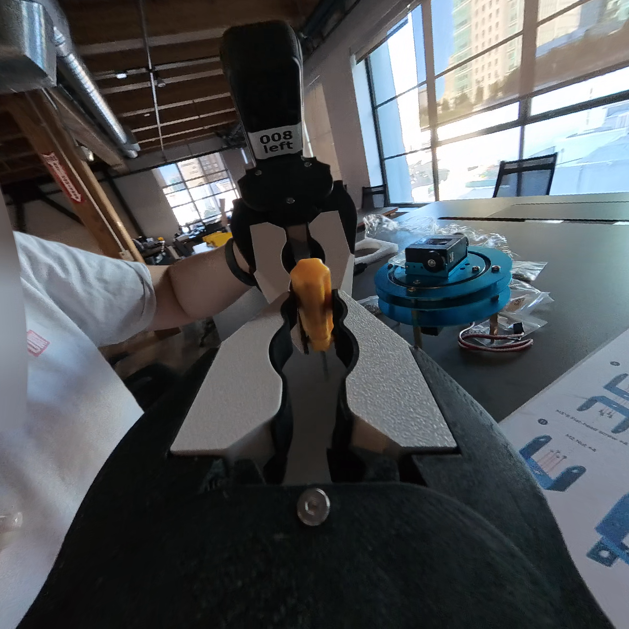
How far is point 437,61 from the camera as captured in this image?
3453 millimetres

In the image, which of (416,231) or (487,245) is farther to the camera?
(416,231)

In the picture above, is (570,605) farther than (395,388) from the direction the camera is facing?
No

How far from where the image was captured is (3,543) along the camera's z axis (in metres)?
0.153

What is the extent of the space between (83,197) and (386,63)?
14.604ft

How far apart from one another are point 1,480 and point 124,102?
6.287m

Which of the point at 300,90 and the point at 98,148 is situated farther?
the point at 98,148

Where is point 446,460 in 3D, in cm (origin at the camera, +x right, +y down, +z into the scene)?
(3.0, 3.3, 6.1)

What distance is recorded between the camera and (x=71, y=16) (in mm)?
2880

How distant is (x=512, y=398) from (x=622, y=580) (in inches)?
4.21

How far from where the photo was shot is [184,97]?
489.0cm

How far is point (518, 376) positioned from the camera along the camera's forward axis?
0.722 ft

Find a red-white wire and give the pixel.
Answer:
(492, 343)

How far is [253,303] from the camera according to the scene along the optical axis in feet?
1.711

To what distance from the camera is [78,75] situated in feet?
9.393

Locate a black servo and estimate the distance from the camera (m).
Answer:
(436,253), 0.232 m

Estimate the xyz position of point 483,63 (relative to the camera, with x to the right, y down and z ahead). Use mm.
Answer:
(1903, -2826, 3071)

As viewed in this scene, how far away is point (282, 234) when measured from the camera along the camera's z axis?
7.80 inches

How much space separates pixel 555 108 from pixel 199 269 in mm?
4021
